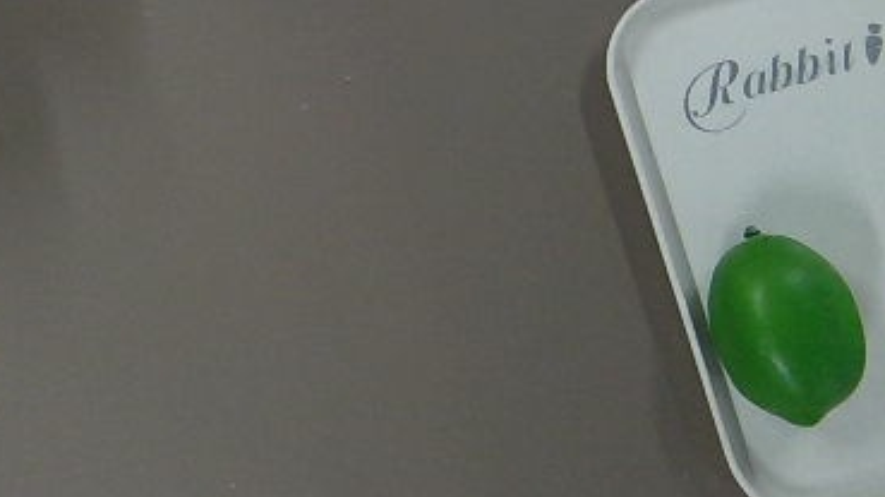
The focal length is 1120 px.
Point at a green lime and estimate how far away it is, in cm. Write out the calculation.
Location: (783, 315)
Edges: (732, 379), (837, 274)
Apparent size = sqrt((837 - 732)^2 + (379 - 274)^2) = 148 px
Real size ≈ 5.5 cm
Distance from the camera = focal length * real size / apparent size = 1120 * 5.5 / 148 = 41.6 cm
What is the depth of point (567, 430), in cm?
45.0
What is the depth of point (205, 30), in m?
0.478
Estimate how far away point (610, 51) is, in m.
0.456
